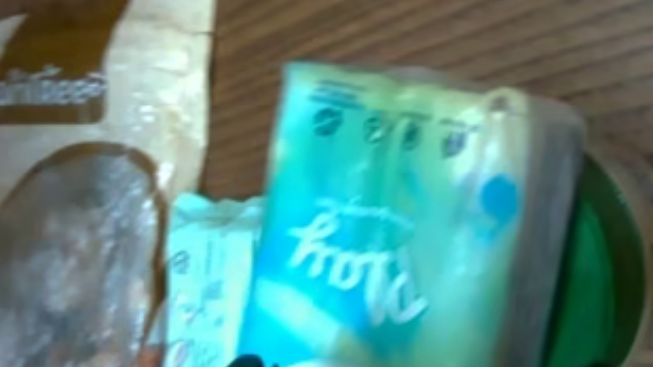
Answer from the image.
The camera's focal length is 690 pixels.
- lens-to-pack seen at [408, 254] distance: 108 mm.
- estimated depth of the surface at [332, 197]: 117 mm.
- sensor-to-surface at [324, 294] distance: 117 mm.
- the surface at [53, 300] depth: 310 mm.
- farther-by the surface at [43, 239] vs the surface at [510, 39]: 98 mm.
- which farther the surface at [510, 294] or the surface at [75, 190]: The surface at [75, 190].
